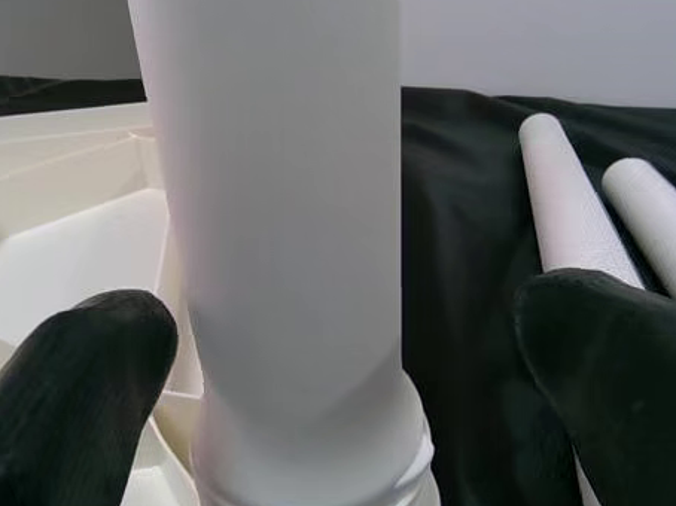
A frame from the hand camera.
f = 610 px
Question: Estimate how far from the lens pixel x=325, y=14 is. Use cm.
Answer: 7.6

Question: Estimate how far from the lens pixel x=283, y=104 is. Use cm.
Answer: 7.8

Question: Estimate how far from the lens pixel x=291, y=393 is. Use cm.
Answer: 9.7

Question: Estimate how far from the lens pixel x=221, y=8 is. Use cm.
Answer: 7.3

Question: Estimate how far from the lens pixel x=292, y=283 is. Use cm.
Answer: 9.0

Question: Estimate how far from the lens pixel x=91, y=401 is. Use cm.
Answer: 6.8

